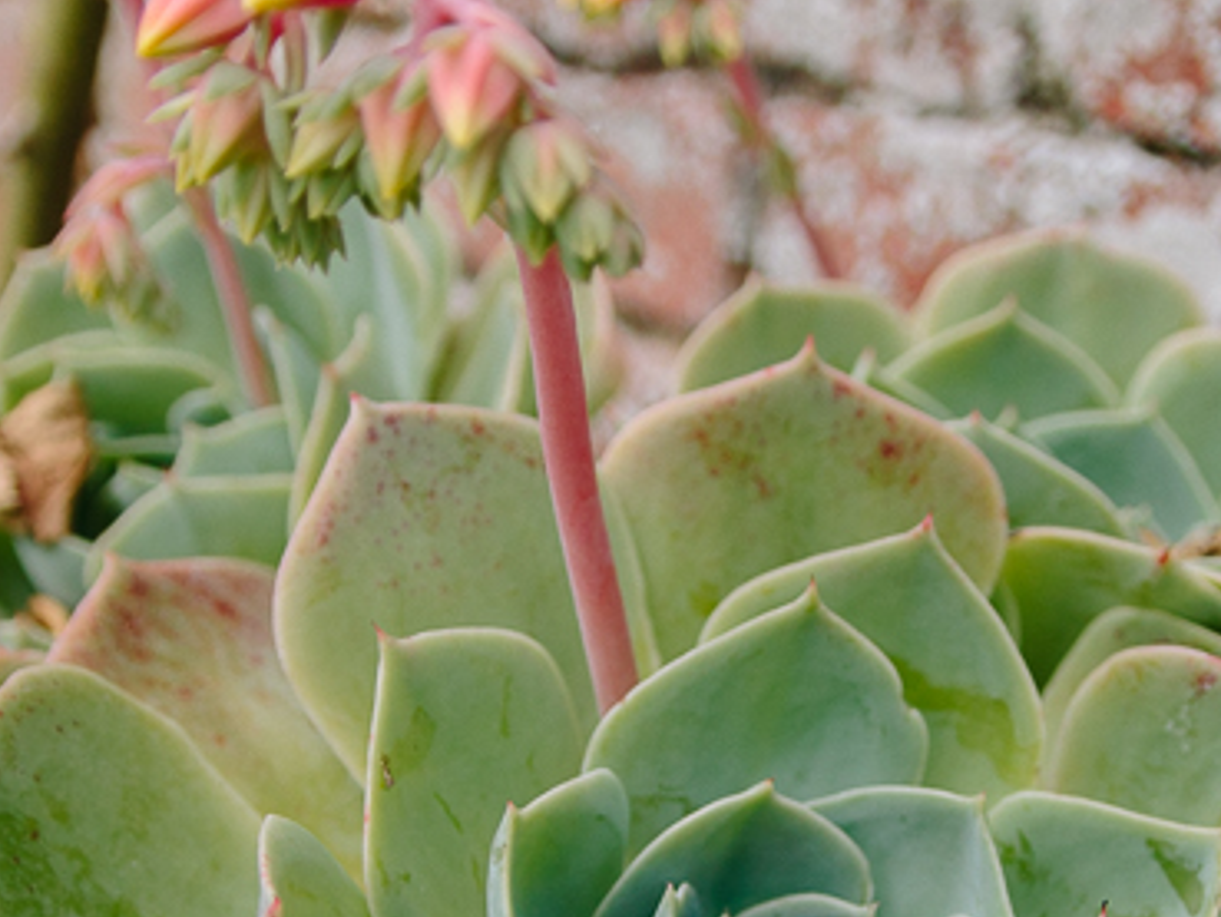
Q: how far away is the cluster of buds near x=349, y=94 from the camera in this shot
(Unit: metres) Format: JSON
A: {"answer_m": 0.269}
